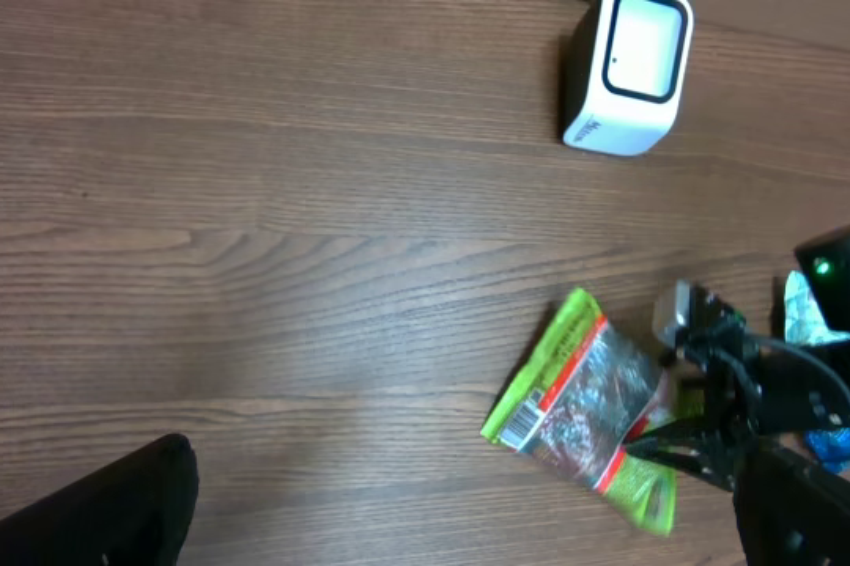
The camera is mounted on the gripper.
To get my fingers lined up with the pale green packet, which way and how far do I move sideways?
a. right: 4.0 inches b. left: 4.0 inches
a. right: 4.0 inches
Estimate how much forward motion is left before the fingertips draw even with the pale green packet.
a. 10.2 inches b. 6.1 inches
a. 10.2 inches
